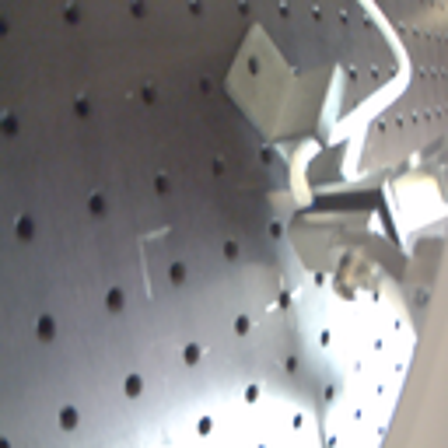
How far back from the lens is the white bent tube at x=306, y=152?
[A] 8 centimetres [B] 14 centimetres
[B] 14 centimetres
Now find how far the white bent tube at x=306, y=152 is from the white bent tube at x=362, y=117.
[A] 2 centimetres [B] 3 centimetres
[B] 3 centimetres
